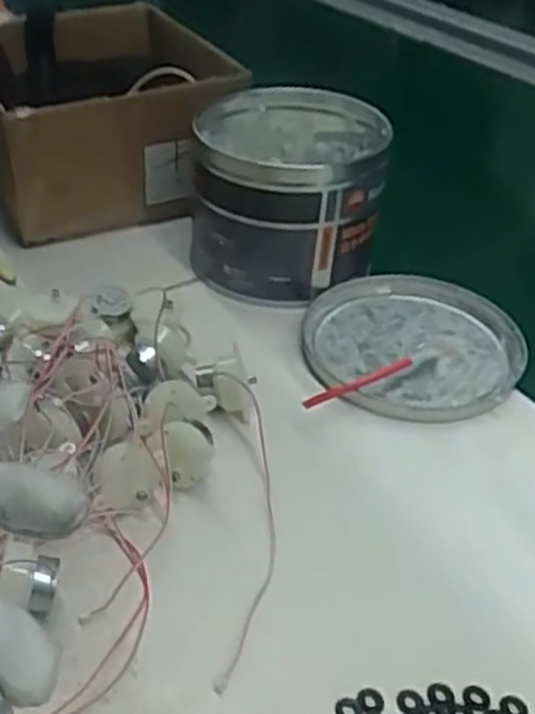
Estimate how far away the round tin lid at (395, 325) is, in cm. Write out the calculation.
Endpoints: (300, 326), (526, 367)
Physical size ≈ 14.5 cm
Size in pixels = √((526 − 300)² + (367 − 326)²) = 230 px
Focal length ≈ 800 px
Depth = focal length × physical size ÷ size in pixels = 800 × 14.5 ÷ 230 = 50.4 cm
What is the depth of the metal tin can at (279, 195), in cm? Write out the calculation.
Endpoints: (291, 86), (291, 304)
Physical size ≈ 15.4 cm
Size in pixels = 304 − 86 = 218 px
Depth = focal length × physical size ÷ size in pixels = 800 × 15.4 ÷ 218 = 56.5 cm
